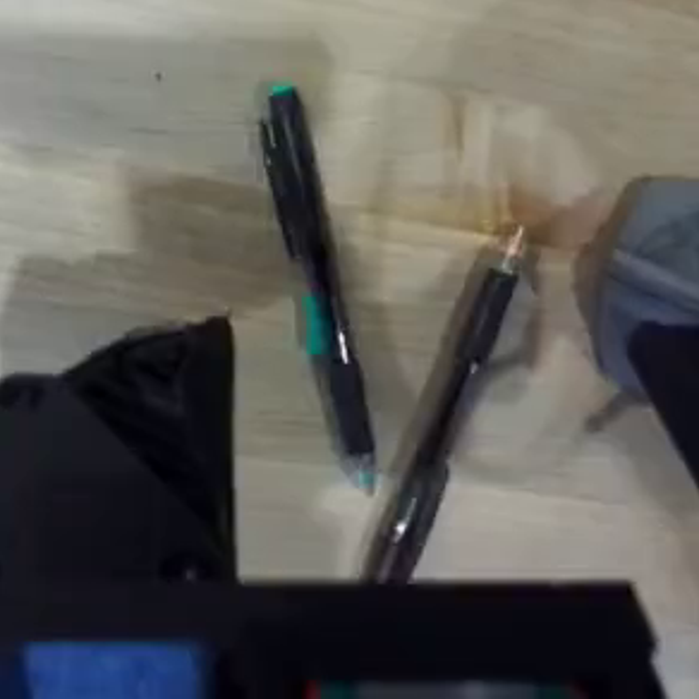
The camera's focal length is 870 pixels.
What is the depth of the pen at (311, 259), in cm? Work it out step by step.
Physical size ≈ 14.5 cm
Edges: (273, 86), (363, 490)
Apparent size = √((363 − 273)² + (490 − 86)²) = 414 px
Depth = focal length × physical size / apparent size = 870 × 14.5 / 414 = 30.5 cm
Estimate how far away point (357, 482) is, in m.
0.313
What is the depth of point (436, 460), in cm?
31.4
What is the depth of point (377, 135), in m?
0.298
